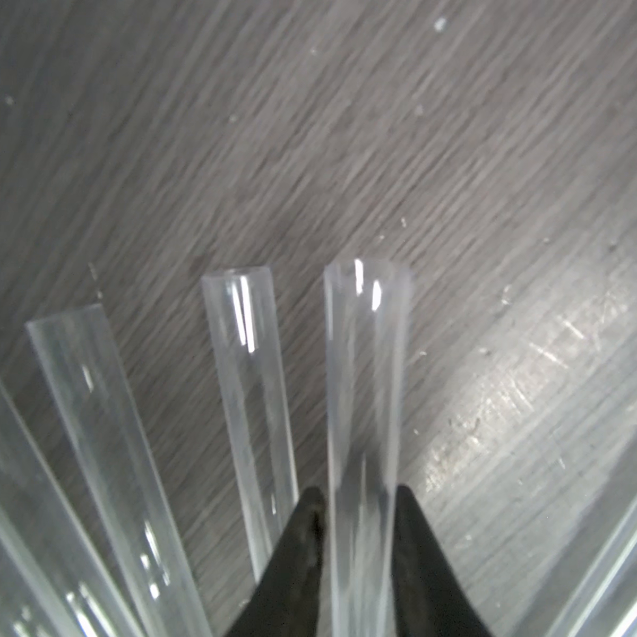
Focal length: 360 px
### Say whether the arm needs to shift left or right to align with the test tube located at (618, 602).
right

